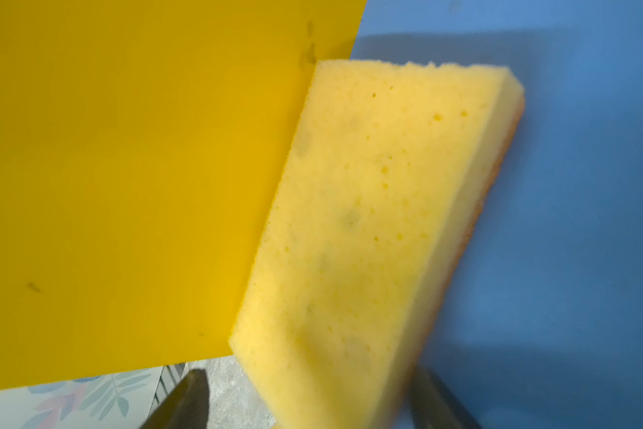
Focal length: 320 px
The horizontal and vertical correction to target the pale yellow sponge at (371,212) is 2.0 cm to the right and 4.1 cm up.
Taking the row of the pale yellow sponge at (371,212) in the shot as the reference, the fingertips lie below it.
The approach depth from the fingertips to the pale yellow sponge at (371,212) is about 2.4 cm.
